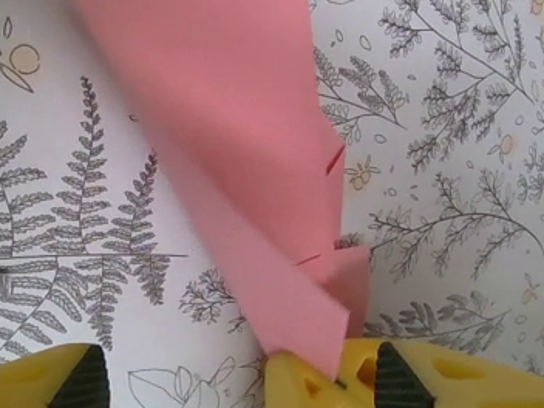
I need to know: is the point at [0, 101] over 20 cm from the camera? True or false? False
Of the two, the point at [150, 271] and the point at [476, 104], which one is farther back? The point at [476, 104]
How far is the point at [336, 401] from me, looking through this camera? 18.6 cm
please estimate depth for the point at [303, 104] 19.0 cm
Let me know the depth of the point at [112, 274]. 17.2 cm
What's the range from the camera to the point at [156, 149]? 16.9 cm
